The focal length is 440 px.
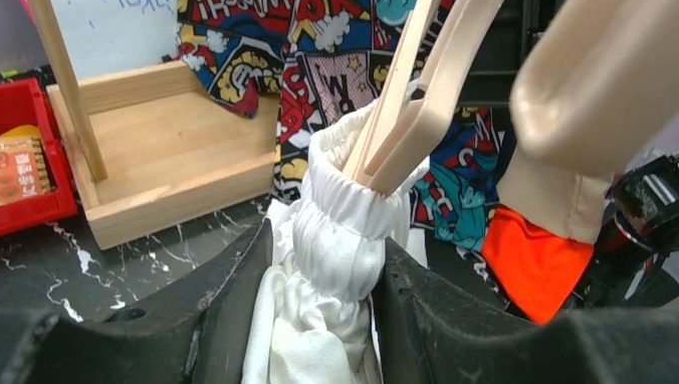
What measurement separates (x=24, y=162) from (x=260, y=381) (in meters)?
0.511

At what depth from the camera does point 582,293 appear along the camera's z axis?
1.715 ft

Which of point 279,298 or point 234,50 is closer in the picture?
point 279,298

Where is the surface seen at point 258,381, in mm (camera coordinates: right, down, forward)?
(-18, 42, 96)

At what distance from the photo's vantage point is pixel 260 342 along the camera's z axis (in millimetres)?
100

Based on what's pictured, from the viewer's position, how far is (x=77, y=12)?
564 millimetres

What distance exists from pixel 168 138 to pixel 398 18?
33.0 centimetres

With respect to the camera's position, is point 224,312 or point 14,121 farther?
point 14,121

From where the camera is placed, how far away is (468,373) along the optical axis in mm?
59

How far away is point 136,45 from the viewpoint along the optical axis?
617 mm

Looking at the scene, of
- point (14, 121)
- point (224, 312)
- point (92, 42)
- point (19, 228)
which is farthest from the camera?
point (92, 42)

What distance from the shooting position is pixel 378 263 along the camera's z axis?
10.3 cm

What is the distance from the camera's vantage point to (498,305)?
1.631ft

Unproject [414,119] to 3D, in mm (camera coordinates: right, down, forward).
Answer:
(15, -15, 88)

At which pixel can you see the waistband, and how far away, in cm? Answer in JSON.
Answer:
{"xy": [340, 241], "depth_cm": 10.2}

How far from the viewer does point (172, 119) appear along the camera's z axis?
1.948ft

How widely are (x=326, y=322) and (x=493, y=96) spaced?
26.4 centimetres

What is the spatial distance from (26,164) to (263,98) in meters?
0.319
